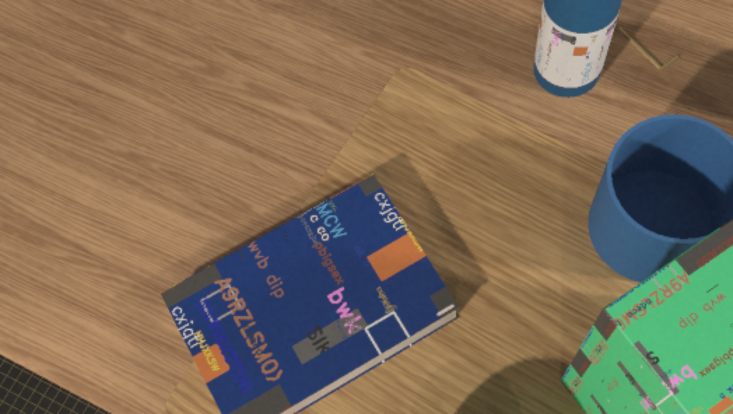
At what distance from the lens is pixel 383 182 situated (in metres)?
0.646

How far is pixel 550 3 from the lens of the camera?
0.575m

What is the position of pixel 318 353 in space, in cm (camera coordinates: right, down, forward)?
(-3.3, 10.0, 57.1)

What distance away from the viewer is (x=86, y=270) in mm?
643

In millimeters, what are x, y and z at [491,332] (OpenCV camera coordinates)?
(89, 89, 591)

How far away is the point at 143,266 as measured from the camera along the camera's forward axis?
0.639 metres

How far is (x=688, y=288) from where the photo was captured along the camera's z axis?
0.405 m

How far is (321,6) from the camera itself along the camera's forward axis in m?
0.715

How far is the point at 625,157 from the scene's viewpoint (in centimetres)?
58.9

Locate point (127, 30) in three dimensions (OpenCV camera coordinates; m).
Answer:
(-0.200, -0.148, 0.725)

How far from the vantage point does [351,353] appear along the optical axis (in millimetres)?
569

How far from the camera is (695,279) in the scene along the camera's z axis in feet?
1.334
